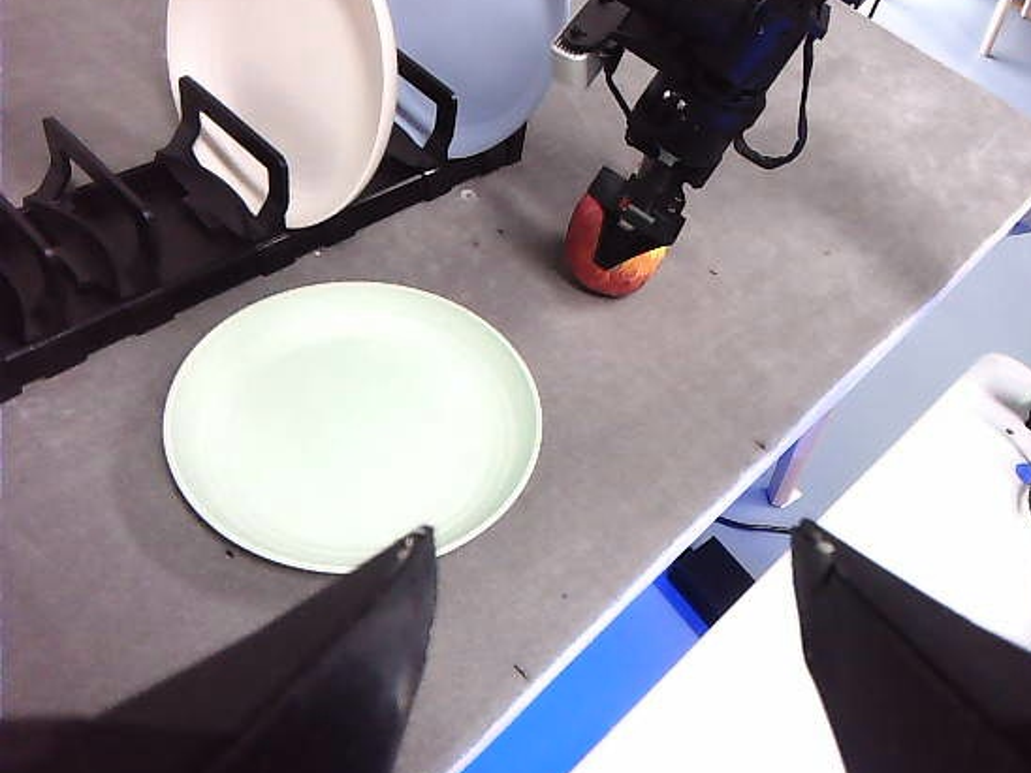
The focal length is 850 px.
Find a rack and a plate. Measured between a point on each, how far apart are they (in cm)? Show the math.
Rack: at (115, 254), depth ≈ 50.6 cm
Plate: at (352, 414), depth ≈ 49.7 cm
Difference in the image plane ≈ 17.0 cm
Depth difference = 50.6 − 49.7 = 0.9 cm
Total distance = √(difference in the image plane² + depth difference²) = √(17.0² + 0.9²) = 17.0 cm
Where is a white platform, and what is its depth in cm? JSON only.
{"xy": [729, 745], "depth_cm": 43.9}
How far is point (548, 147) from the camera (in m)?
0.708
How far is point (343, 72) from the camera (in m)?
0.521
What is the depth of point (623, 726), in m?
0.435
